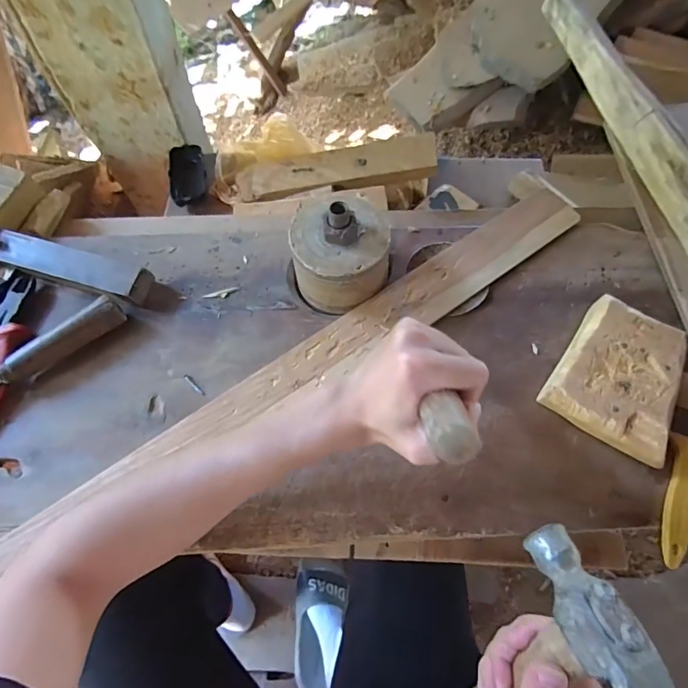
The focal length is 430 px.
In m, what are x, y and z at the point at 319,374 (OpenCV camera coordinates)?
(-0.025, 0.031, 0.440)

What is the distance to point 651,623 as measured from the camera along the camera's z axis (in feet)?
3.166

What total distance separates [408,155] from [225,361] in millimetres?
381

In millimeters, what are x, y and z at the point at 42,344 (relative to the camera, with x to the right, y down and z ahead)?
(-302, 0, 434)

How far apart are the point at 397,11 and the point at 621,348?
2279mm

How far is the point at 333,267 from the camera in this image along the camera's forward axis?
0.417m

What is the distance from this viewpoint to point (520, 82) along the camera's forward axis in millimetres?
1367

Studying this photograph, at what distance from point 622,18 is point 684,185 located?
59.30 inches

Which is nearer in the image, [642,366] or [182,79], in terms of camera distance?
[642,366]

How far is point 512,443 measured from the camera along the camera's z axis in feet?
1.344

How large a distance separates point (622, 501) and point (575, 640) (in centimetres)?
19.1

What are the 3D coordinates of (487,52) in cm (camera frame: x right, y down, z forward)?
(44.1, -89.9, 133.8)

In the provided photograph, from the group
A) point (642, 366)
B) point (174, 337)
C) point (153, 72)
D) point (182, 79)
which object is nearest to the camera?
point (642, 366)

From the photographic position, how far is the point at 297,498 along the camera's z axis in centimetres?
40.0

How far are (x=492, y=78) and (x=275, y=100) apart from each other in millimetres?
1184

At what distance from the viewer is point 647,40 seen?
150.9 centimetres

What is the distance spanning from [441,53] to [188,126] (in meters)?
1.055

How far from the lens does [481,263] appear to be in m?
0.485

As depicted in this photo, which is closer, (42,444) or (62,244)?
(42,444)

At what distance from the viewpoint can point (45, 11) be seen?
0.521m

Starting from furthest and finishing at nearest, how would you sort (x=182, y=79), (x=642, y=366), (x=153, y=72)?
(x=182, y=79) → (x=153, y=72) → (x=642, y=366)

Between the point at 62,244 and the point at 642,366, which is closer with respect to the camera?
the point at 642,366

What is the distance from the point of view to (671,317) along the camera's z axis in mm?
461
